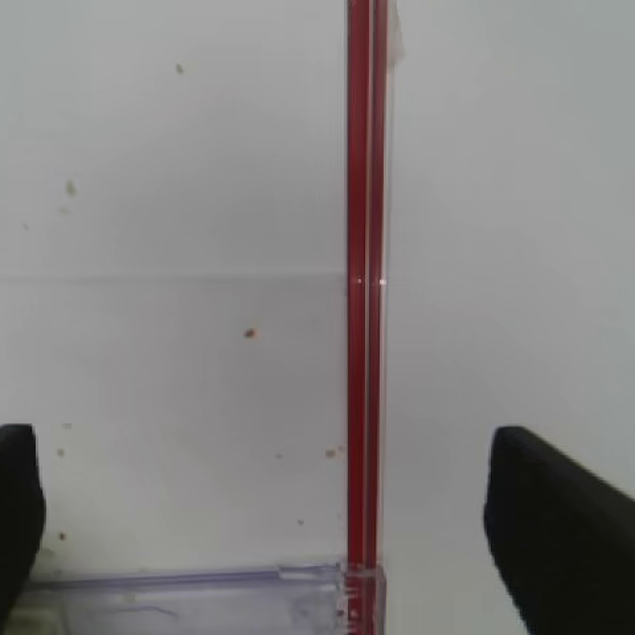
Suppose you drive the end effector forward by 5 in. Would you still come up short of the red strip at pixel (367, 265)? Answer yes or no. no
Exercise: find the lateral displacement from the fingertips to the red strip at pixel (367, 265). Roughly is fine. 3 cm right
